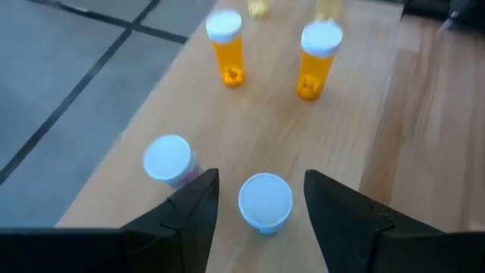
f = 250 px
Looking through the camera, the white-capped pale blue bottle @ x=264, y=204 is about 11.7 cm away.
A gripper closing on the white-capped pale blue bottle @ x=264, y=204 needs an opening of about 2.6 cm.
